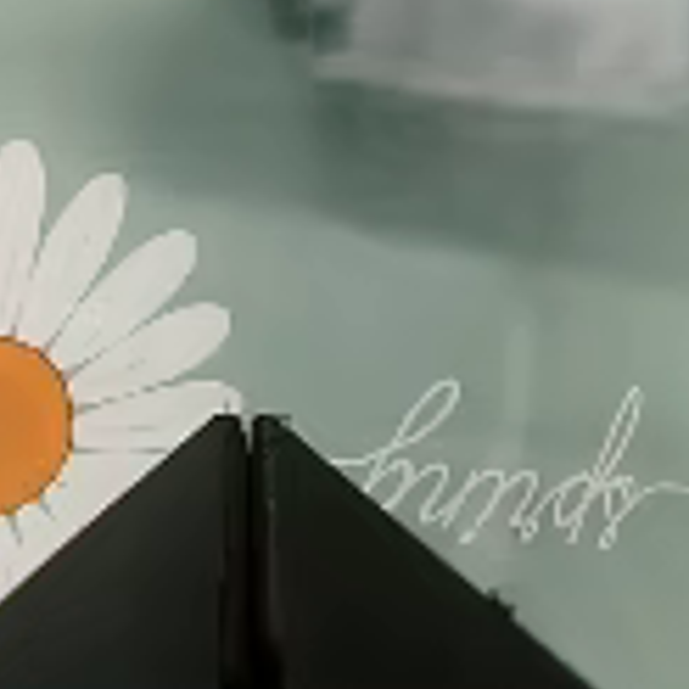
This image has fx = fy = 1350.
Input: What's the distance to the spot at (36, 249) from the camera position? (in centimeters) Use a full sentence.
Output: The camera sees the spot at (36, 249) at a depth of 27.8 centimeters.
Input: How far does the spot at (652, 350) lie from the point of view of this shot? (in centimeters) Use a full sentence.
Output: Looking through the camera, the spot at (652, 350) is about 38.1 centimeters away.
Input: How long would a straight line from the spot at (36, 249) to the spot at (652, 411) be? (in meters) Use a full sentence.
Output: A straight line from the spot at (36, 249) to the spot at (652, 411) would be 0.187 meters long.
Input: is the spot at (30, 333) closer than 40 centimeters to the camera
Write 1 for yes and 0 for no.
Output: 1
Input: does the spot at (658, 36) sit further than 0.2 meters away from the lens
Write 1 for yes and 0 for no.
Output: 1
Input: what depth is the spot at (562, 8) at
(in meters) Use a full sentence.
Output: Relative to the camera, the spot at (562, 8) sits at a depth of 0.352 meters.
